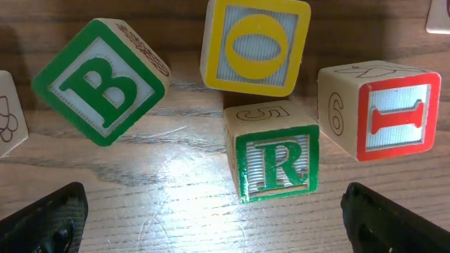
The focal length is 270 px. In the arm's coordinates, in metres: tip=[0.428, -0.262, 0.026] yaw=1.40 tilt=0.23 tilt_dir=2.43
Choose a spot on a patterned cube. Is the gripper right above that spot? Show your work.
Patterned cube: at (387, 91)
Spot straight below the gripper: (202, 159)
Gap right in the picture: about 0.060 m
Gap up in the picture: about 0.039 m
Picture right, in the arm's axes = (cos(yaw), sin(yaw)) = (cos(1.40), sin(1.40)) = (0.170, 0.985)
Picture up, in the arm's axes = (-sin(yaw), cos(yaw)) = (-0.985, 0.170)
Move = gap right * picture right + gap up * picture up = 0.060 * (0.170, 0.985) + 0.039 * (-0.985, 0.170) = (-0.028, 0.066) m
Target = tip + move = (0.428, -0.262) + (-0.028, 0.066) = (0.400, -0.196) m
Distance to move = sqrt((-0.028)^2 + 0.066^2) = 0.072 m
Lined up (within 0.02 m)? 0.072 >= 0.02, so no
